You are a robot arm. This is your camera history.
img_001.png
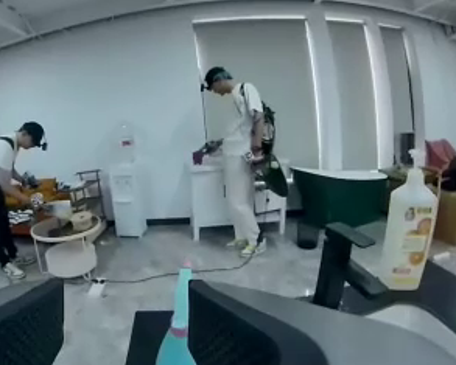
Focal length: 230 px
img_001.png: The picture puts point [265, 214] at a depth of 2.6 meters.
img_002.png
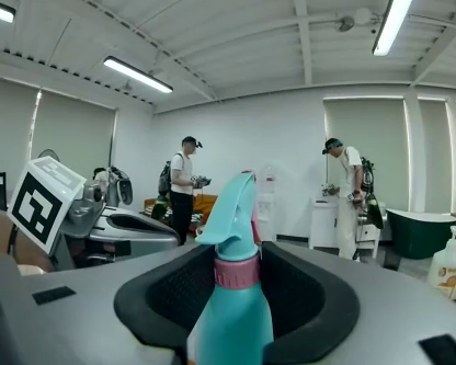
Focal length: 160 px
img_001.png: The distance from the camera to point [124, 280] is 1.7 meters.
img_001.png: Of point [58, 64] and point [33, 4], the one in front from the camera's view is point [33, 4].
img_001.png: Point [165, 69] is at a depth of 2.5 meters.
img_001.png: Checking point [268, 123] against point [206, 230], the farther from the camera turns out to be point [206, 230].
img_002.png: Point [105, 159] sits 3.2 meters from the camera.
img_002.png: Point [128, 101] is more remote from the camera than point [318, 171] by 0.8 meters.
